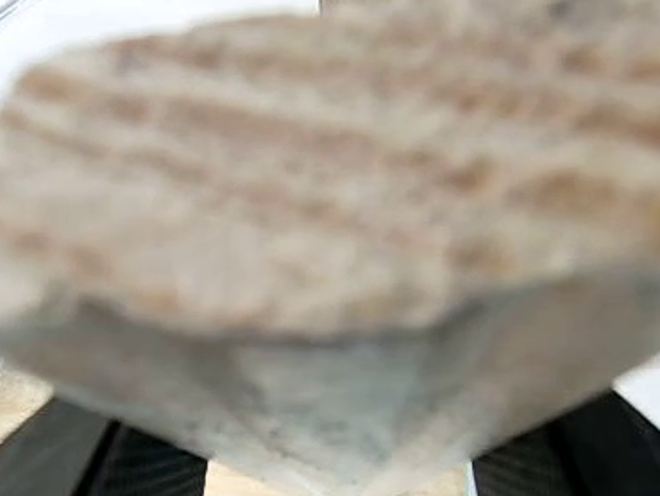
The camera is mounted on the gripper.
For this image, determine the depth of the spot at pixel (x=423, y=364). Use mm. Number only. 51
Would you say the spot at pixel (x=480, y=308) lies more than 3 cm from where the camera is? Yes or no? yes
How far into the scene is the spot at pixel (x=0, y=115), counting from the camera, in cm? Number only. 5.7
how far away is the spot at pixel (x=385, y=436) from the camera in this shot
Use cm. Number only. 6.3
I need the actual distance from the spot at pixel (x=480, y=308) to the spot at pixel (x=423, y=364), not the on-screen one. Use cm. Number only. 0.8
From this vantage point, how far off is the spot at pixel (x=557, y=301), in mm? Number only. 46
